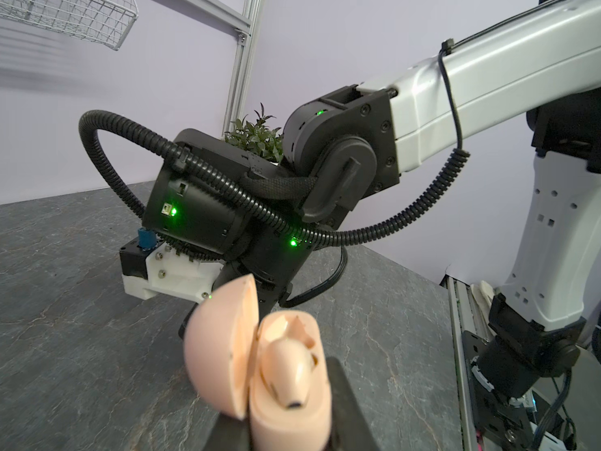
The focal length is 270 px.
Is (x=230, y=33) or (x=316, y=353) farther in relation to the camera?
(x=230, y=33)

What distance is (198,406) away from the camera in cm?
26.3

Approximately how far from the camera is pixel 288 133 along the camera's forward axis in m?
0.20

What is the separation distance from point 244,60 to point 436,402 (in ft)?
2.78

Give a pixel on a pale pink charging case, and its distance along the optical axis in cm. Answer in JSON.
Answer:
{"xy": [289, 402], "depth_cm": 6.0}

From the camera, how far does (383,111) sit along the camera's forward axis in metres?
0.17

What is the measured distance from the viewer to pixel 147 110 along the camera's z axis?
0.59 metres

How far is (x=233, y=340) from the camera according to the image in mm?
65

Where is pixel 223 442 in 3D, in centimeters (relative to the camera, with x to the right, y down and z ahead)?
(-1.8, 4.6, 6.2)

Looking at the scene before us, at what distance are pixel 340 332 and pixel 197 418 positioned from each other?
0.23 metres

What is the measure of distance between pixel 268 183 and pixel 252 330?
0.370ft

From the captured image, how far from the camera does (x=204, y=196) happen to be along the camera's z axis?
168 millimetres

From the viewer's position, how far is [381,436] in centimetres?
30.4

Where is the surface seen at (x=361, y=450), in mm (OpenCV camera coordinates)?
(13, 46, 62)

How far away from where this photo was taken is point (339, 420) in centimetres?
6.9

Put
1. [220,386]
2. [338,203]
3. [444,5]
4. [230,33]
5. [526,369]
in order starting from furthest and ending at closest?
[230,33]
[444,5]
[526,369]
[338,203]
[220,386]

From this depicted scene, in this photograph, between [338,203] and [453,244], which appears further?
[453,244]

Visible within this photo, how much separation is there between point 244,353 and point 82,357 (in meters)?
0.30
